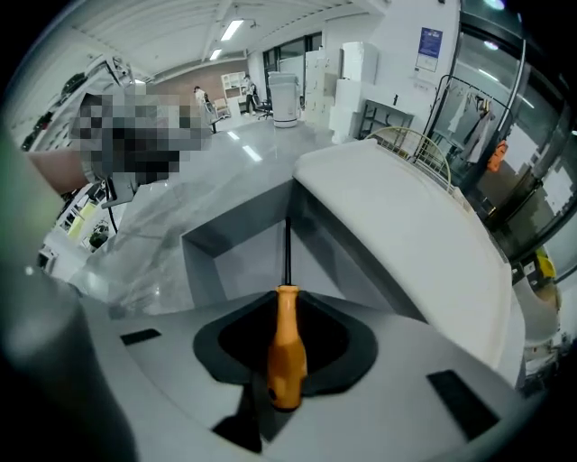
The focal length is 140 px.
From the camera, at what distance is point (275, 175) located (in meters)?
0.247

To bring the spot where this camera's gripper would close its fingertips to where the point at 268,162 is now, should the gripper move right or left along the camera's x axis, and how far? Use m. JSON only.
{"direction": "left", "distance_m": 0.039}

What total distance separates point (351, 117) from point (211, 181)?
2559 mm

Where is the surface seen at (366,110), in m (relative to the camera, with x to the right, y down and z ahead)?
(1.221, -1.867, 1.608)

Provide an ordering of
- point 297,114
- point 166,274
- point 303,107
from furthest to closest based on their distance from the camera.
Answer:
1. point 303,107
2. point 297,114
3. point 166,274

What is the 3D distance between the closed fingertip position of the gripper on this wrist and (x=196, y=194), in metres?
0.242

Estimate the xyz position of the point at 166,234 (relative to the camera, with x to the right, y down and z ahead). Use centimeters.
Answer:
(-20.3, 1.1, 18.0)

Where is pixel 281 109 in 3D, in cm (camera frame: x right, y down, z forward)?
(-2.6, -37.7, 35.6)

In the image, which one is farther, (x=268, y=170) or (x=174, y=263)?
(x=268, y=170)

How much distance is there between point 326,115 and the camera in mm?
2147

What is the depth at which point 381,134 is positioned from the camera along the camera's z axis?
1.821 metres

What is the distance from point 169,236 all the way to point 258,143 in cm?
31.6

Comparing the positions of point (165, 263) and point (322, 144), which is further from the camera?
point (322, 144)

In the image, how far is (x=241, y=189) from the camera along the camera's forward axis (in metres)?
0.228

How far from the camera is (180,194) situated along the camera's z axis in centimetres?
23.3

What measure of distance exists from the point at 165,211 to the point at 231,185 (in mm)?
141

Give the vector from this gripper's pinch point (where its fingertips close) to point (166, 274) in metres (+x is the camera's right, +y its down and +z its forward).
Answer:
(-0.161, 0.011, 0.037)

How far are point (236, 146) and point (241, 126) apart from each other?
21.5 cm

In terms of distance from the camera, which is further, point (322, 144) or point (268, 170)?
point (322, 144)

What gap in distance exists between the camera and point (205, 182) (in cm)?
24.8

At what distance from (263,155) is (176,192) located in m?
0.211

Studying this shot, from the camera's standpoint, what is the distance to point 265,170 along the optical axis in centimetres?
25.6

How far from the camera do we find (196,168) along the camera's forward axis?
0.288m

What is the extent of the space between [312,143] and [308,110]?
10.547 ft

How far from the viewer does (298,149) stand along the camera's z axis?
307 millimetres

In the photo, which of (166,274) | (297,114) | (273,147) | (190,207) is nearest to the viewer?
(166,274)
